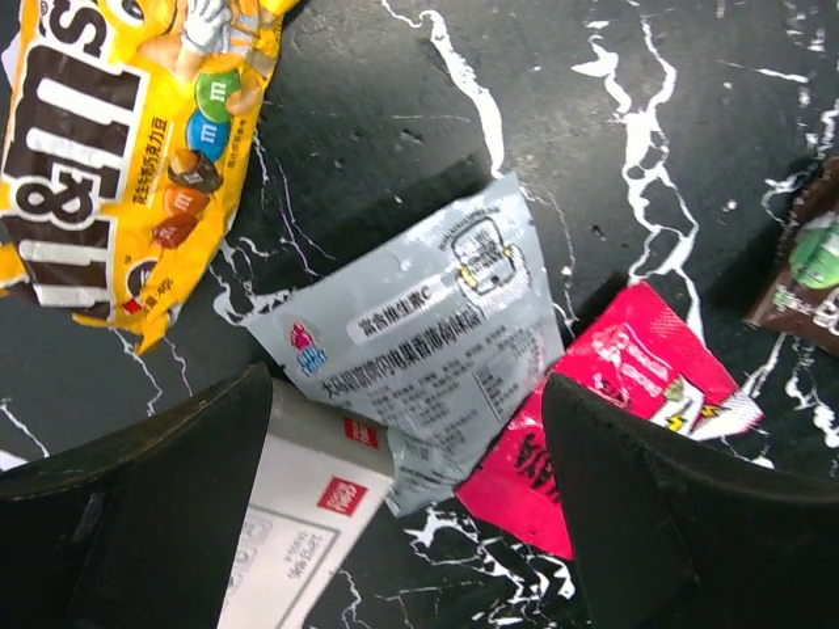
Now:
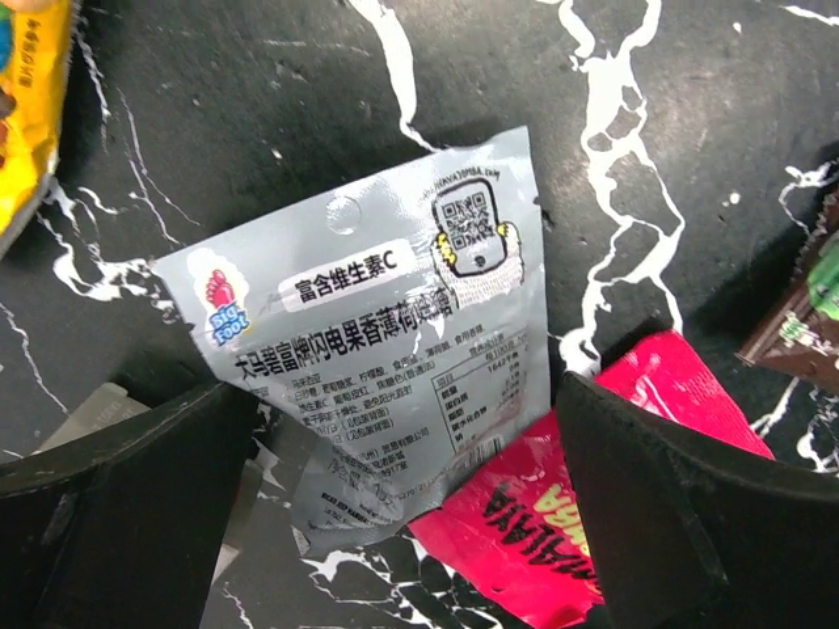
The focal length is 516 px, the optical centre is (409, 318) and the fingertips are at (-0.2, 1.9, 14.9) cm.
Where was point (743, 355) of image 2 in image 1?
[750, 321]
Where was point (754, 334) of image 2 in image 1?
[755, 304]
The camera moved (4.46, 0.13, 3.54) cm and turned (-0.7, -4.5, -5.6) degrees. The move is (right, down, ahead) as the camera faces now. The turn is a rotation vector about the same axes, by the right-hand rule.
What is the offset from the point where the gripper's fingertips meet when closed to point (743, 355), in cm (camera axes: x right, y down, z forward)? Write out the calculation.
In image 1: (750, 321)
Lens distortion: small
Without the rotation = (750, 321) rotated by (0.7, 4.5, 5.6) degrees = (810, 352)
Shift in x = 810 − 743 = 67 px
Pixels from centre = 810 − 409 = 401 px
Depth = (focal length × move right − pixels from centre × move ahead) ÷ shift = (516 × 4.46 − 401 × 3.54) ÷ 67 = (2301.36 − 1419.54) ÷ 67 = 881.82 ÷ 67 = 13.2 cm
Right of the camera = (x − centre x) × depth ÷ focal length = (743 − 409) × 13.2 ÷ 516 = 8.5 cm
Down from the camera = (y − centre y) × depth ÷ focal length = (355 − 318) × 13.2 ÷ 516 = 0.9 cm
Offset = (right, down, depth) − fingertips = (8.5, 0.9, 13.2) − (-0.2, 1.9, 14.9) = (8.7, -1.0, -1.7) cm
Between the fingers? no
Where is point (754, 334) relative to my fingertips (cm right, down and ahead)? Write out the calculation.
In image 1: (755, 304)
Lens distortion: small
Without the rotation = (755, 304) rotated by (0.7, 4.5, 5.6) degrees = (817, 335)
Shift in x = 817 − 754 = 63 px
Pixels from centre = 817 − 409 = 408 px
Depth = (focal length × move right − pixels from centre × move ahead) ÷ shift = (516 × 4.46 − 408 × 3.54) ÷ 63 = (2301.36 − 1444.32) ÷ 63 = 857.04 ÷ 63 = 13.6 cm
Right of the camera ≈ 9.2 cm
Down from the camera ≈ 0.5 cm
Offset = (right, down, depth) − fingertips = (9.2, 0.5, 13.6) − (-0.2, 1.9, 14.9) = (9.4, -1.4, -1.3) cm
Between the fingers? no
